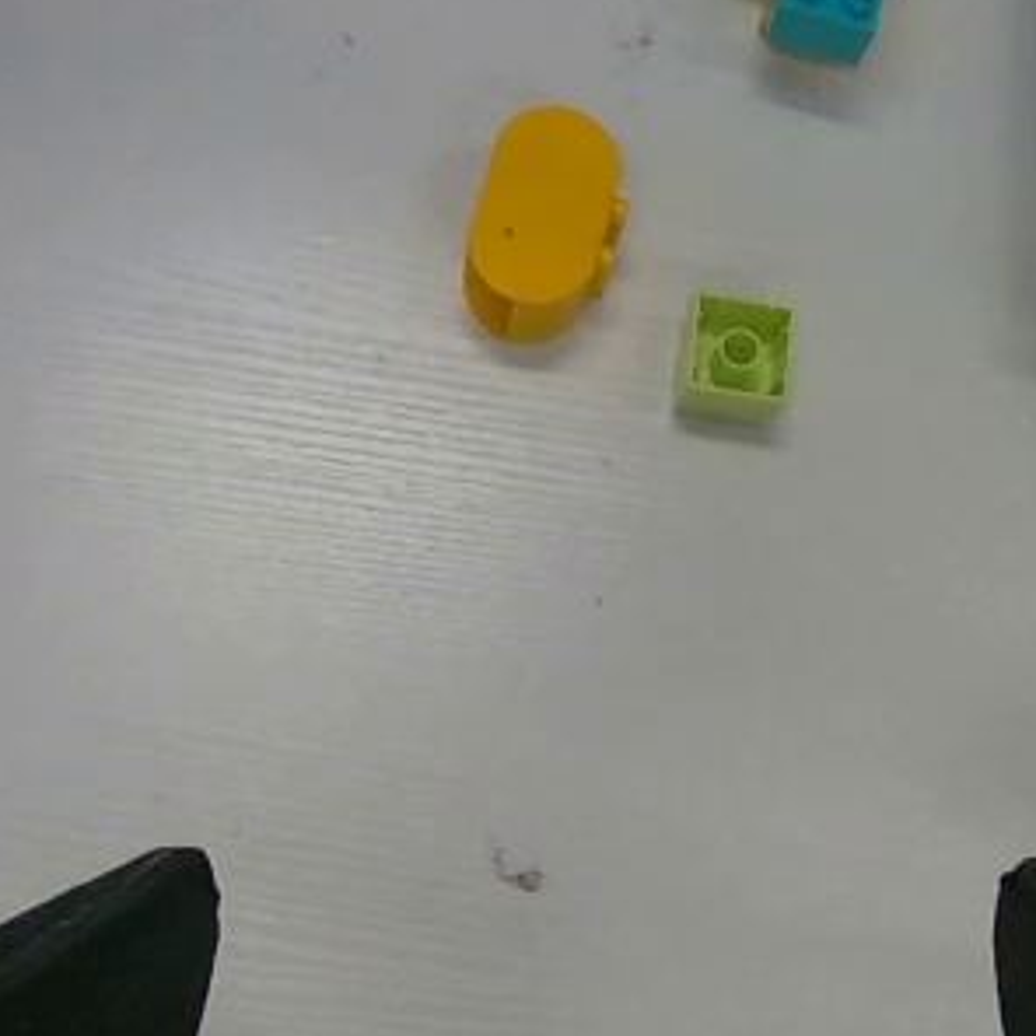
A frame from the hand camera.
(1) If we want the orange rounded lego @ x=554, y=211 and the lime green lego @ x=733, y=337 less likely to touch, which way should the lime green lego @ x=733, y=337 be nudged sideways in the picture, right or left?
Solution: right
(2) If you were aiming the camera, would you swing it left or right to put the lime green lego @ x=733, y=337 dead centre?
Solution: right
